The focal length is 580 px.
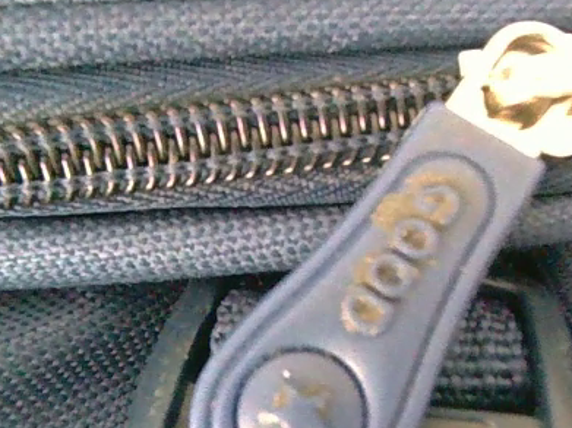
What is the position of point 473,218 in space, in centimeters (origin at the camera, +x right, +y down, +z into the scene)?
(2.1, 0.0, 6.3)

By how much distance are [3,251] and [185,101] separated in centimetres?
3.3

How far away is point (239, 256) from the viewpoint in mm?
80

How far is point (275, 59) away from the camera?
0.270 feet

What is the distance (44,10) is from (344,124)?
43mm

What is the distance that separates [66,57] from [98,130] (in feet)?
0.041

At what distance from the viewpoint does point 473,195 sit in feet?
0.211

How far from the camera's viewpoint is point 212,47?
0.262 feet

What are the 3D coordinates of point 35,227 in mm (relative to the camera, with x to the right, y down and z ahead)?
(-35, 2, 83)

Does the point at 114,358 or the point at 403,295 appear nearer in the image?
the point at 403,295

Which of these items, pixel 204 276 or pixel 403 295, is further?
pixel 204 276

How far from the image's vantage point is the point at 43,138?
76 mm

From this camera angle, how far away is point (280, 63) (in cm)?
8.2

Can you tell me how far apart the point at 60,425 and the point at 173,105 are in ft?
0.162

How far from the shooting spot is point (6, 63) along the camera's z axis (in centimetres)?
8.0

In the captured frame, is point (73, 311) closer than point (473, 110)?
No

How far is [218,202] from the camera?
79 millimetres

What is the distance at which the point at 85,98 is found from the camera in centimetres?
8.0

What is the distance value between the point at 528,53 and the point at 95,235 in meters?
0.063

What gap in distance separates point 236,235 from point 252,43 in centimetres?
2.6

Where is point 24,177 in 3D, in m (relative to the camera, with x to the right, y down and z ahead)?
(-0.033, -0.005, 0.076)
